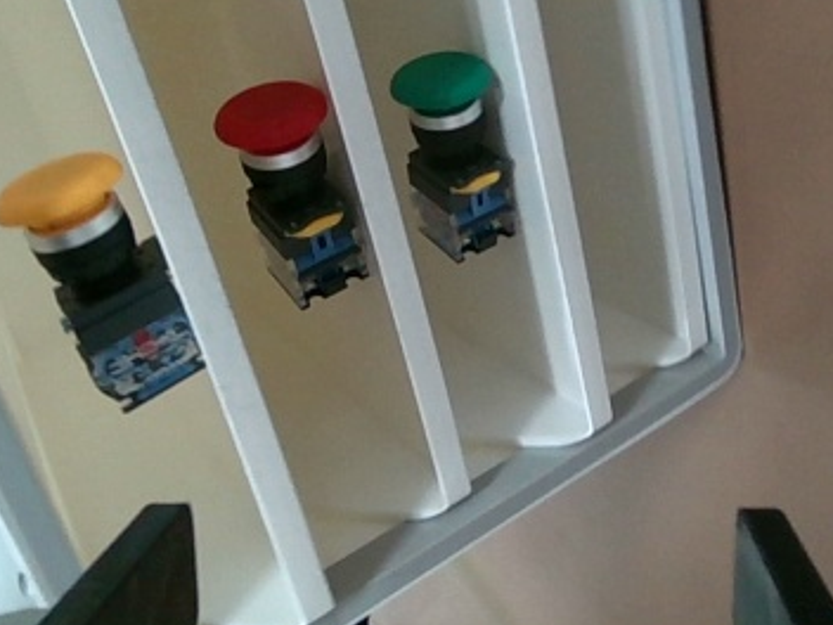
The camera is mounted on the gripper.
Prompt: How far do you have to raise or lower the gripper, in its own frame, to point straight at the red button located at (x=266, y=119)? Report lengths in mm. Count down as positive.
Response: -80

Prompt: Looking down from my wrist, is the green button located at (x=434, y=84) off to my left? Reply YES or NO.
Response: YES

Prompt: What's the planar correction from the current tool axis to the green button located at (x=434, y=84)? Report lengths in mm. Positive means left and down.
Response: [+23, -94]

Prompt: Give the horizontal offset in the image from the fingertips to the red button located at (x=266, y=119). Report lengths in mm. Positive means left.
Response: +77

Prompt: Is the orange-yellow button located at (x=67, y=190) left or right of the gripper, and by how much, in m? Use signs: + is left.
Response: +0.125

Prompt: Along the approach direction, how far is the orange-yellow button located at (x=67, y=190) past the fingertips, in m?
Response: 0.112

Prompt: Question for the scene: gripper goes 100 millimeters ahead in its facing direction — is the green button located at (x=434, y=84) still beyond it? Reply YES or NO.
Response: YES

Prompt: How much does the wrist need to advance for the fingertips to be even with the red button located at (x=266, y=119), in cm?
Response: 15.3

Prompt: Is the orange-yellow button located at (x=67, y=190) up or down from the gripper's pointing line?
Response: up

